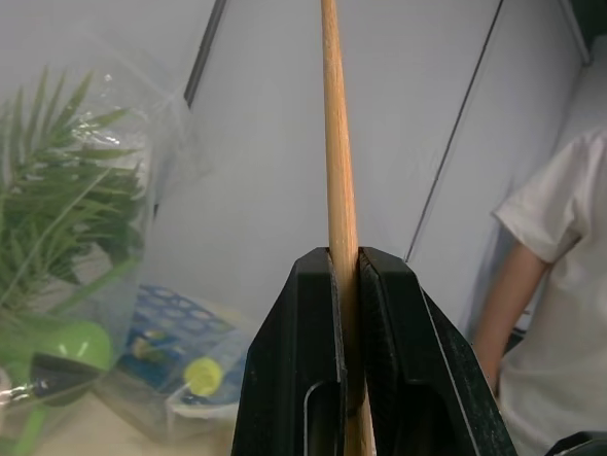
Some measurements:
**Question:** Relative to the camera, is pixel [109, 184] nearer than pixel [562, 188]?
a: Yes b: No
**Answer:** a

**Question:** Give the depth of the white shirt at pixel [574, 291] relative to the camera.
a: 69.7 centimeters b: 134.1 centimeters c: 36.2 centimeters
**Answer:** a

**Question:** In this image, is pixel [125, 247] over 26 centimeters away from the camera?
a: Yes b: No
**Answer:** a

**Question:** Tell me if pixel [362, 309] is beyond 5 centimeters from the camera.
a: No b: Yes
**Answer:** b

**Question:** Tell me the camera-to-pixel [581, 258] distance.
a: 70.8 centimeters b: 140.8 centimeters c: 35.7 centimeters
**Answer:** a

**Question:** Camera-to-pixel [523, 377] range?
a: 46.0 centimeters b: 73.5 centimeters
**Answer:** b

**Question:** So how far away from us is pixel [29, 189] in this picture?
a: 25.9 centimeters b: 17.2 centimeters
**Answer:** a

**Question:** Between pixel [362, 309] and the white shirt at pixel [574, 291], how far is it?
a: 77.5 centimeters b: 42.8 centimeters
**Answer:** a

